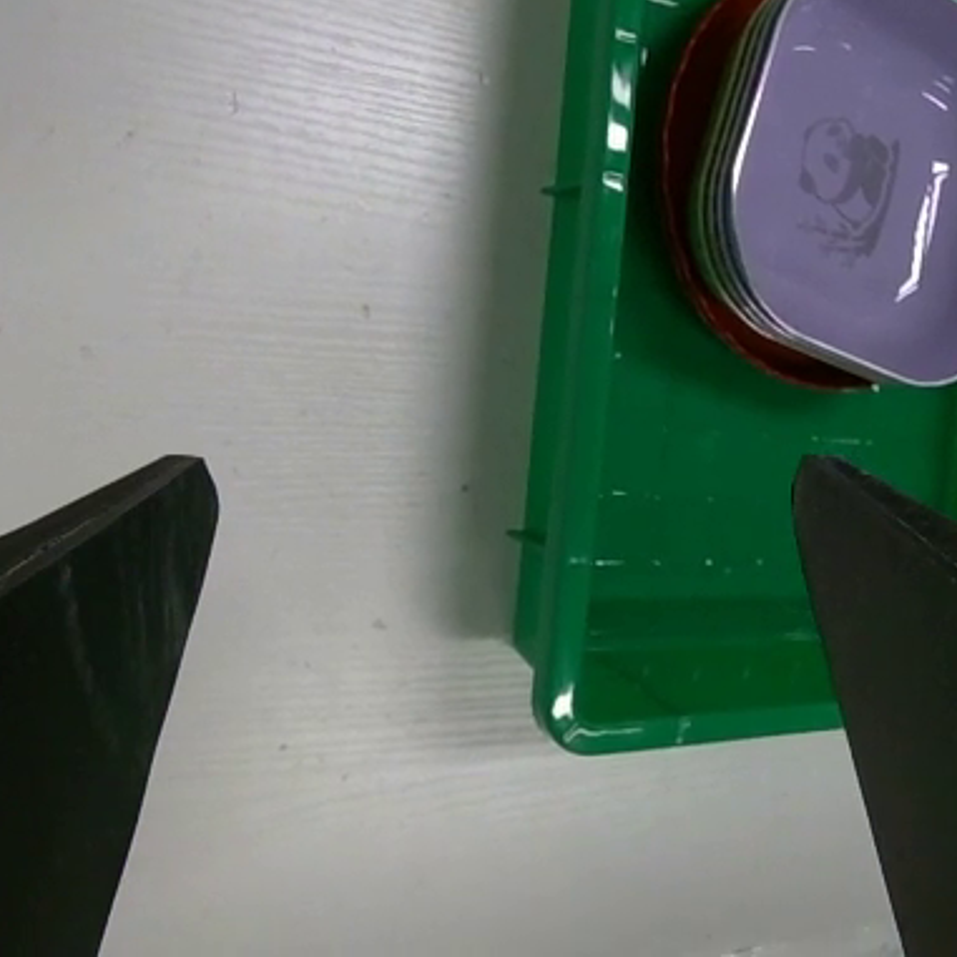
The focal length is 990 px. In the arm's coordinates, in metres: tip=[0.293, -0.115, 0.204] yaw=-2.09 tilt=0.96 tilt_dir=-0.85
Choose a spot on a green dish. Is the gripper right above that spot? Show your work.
Green dish: at (666, 629)
Spot straight below the gripper: (276, 417)
Gap right in the image: about 0.151 m
Gap up in the image: about -0.089 m
Image right, in the arm's axes = (cos(yaw), sin(yaw)) = (cos(-2.09), sin(-2.09)) = (-0.496, -0.868)
Image up, in the arm's axes = (-sin(yaw), cos(yaw)) = (0.868, -0.496)
Move = gap right * image right + gap up * image up = 0.151 * (-0.496, -0.868) + (-0.089) * (0.868, -0.496) = (-0.152, -0.087) m
New position = tip + move = (0.293, -0.115) + (-0.152, -0.087) = (0.141, -0.202) m
Distance to move = sqrt((-0.152)^2 + (-0.087)^2) = 0.175 m
Lined up (within 0.02 m)? 0.175 >= 0.02, so no
